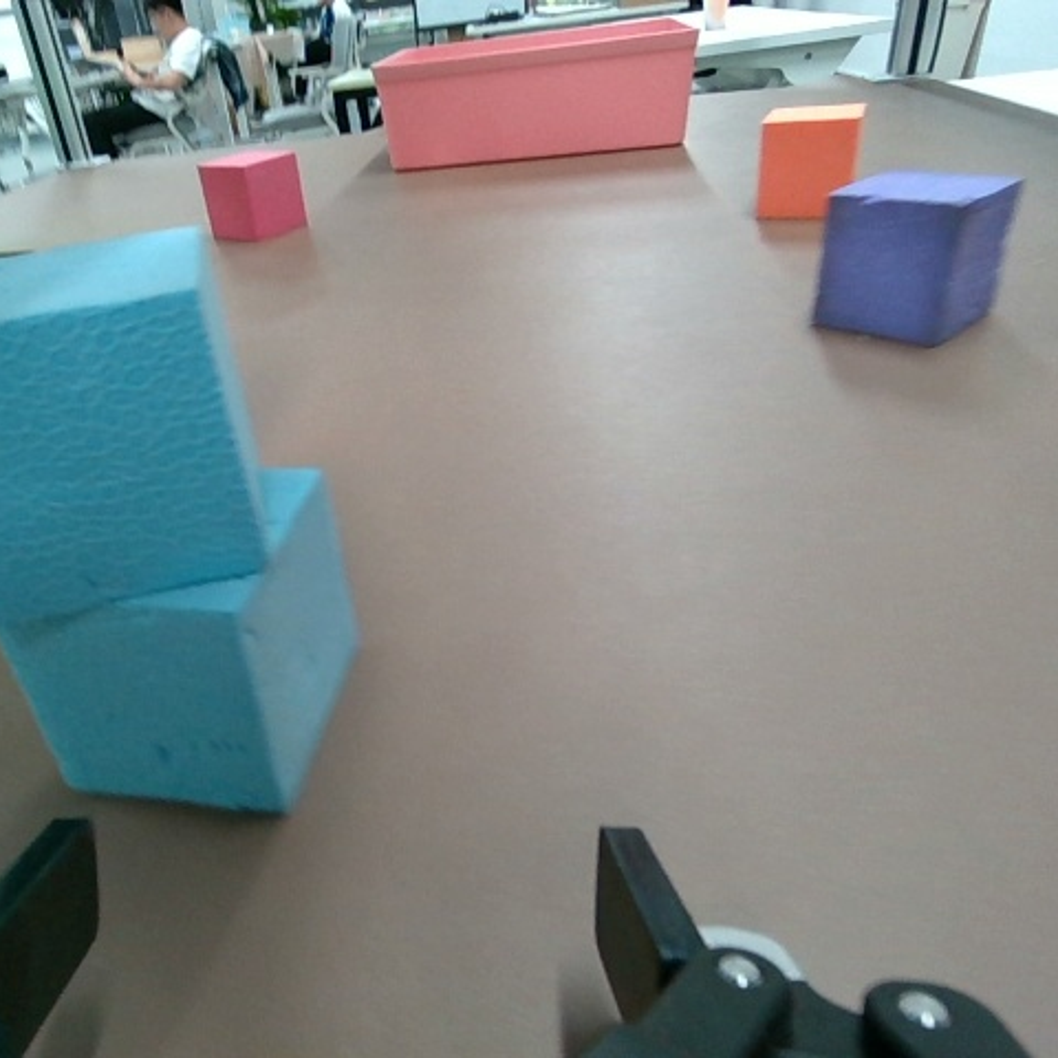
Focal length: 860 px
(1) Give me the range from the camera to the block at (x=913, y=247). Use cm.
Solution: About 36.4 cm from the camera.
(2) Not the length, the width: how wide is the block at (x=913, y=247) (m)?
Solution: 0.079 m
